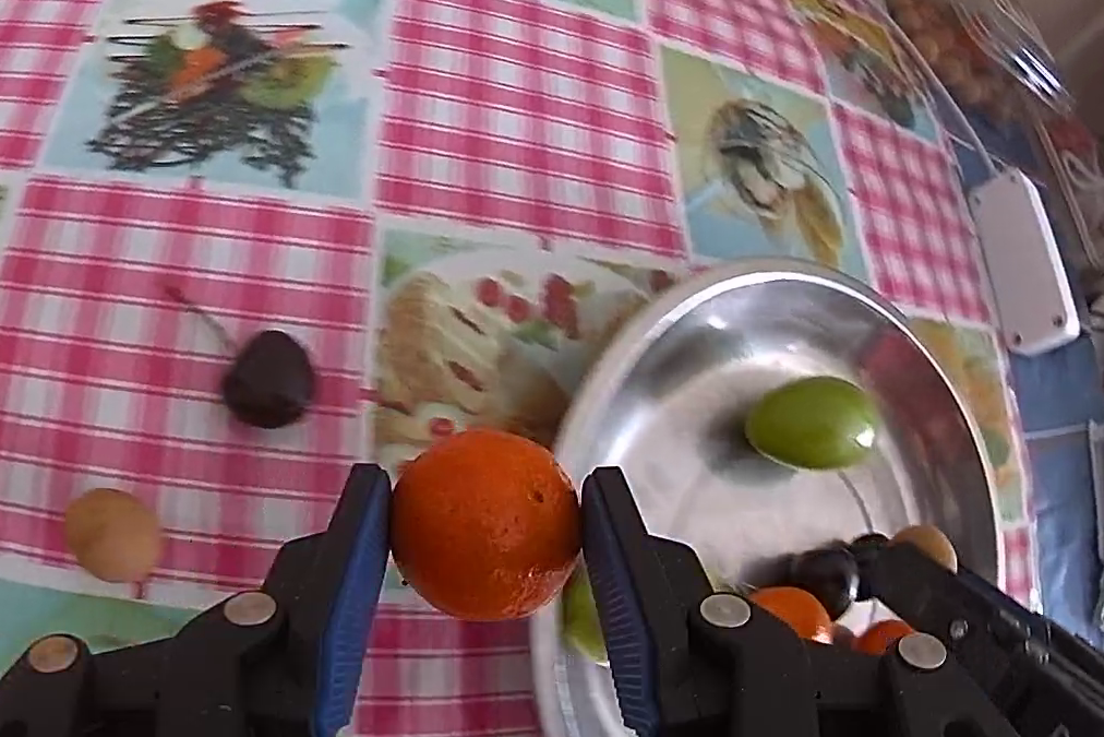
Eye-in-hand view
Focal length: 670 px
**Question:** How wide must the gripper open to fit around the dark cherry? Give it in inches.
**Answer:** 1.0 inches.

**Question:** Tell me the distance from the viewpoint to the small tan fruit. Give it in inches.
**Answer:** 5.6 inches.

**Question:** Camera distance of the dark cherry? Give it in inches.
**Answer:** 6.9 inches.

